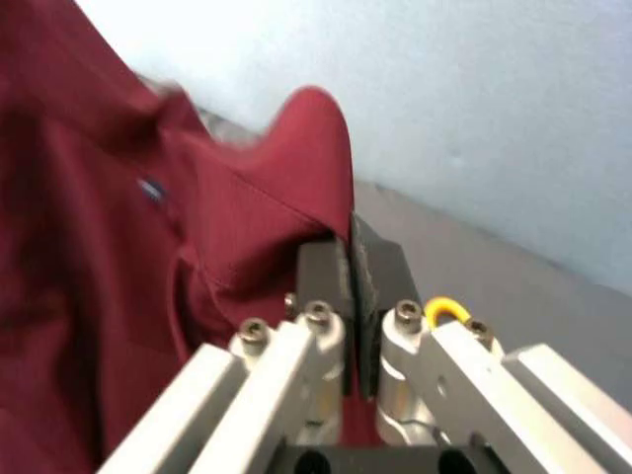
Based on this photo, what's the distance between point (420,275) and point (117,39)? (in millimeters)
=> about 882 mm
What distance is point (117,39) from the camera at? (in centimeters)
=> about 83 cm
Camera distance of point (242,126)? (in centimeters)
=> about 70 cm
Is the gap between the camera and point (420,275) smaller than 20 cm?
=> no
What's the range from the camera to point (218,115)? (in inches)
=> about 29 in
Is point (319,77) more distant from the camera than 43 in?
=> no
